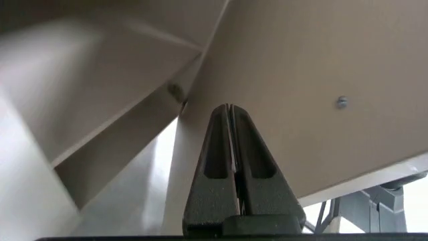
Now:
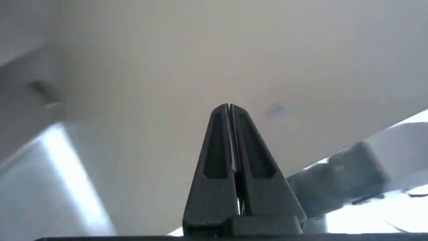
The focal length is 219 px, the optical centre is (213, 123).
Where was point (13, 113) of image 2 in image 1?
[150, 111]
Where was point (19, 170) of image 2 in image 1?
[145, 157]
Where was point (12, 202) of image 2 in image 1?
[141, 181]
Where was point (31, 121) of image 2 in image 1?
[161, 118]
